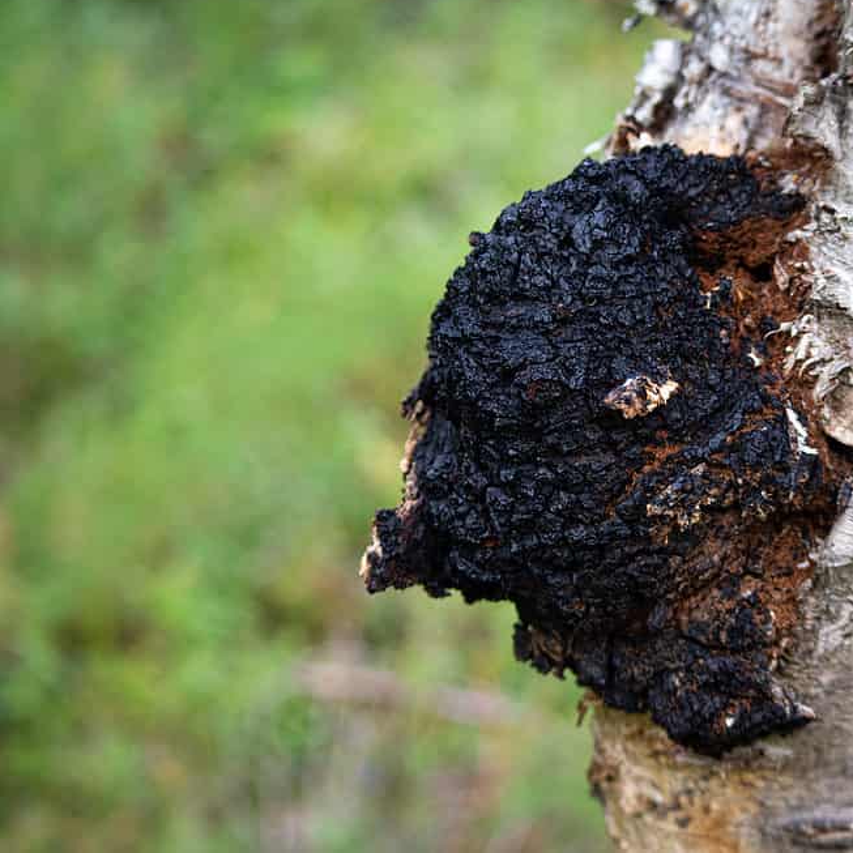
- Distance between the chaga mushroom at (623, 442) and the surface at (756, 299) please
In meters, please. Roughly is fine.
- About 0.08 m apart.
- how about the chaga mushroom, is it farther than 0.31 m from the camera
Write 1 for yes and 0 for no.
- 1
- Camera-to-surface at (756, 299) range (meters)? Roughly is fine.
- Depth: 0.52 m.
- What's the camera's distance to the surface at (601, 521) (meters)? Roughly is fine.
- It's about 0.49 m away.
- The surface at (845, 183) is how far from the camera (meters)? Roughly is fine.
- About 0.50 m from the camera.
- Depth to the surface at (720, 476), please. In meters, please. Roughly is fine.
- It's roughly 0.49 m from the lens.
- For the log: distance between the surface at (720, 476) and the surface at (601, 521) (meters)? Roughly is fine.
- My estimate is 0.04 m.
